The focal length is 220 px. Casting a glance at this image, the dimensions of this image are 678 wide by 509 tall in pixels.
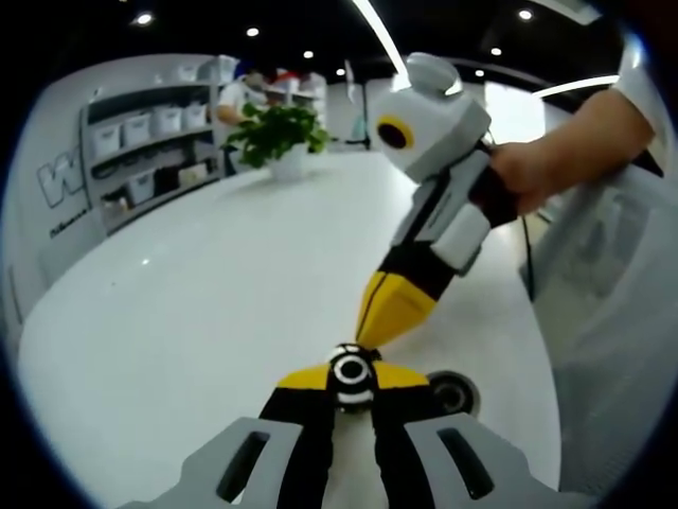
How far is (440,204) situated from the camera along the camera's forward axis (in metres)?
0.119

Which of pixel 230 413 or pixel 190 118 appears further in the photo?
pixel 190 118

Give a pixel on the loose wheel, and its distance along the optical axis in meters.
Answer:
[452,395], 0.098 meters

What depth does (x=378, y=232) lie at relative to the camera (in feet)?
1.054

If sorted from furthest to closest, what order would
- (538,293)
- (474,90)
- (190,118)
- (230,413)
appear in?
(474,90), (190,118), (538,293), (230,413)

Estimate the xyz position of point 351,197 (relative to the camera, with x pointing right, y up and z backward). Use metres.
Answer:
(0.012, 0.140, -0.488)

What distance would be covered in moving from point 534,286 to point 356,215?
0.299m

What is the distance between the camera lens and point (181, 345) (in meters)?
0.153

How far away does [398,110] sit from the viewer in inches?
4.53

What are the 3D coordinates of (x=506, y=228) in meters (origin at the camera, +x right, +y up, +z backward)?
(0.286, 0.058, -0.323)

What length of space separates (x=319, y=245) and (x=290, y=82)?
3648 mm

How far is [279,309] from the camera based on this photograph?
0.196m

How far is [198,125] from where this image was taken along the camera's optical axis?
1560 millimetres

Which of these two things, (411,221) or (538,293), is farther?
(538,293)

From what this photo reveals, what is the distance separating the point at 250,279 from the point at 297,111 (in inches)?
24.85

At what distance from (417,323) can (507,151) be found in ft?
0.430

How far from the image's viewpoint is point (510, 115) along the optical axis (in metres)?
3.128

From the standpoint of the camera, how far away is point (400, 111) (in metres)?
0.115
